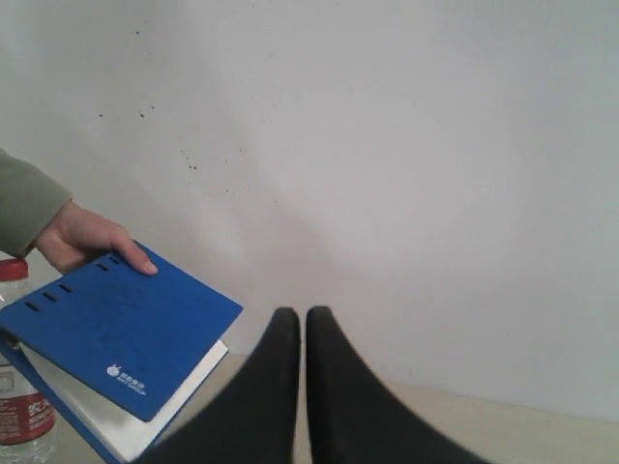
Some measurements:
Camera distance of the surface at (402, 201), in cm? 68.7 centimeters.
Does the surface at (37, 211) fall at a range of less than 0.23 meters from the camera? No.
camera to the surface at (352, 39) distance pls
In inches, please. 26.9 inches.
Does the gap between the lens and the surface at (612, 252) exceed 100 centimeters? No.
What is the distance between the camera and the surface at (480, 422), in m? 0.622 meters.
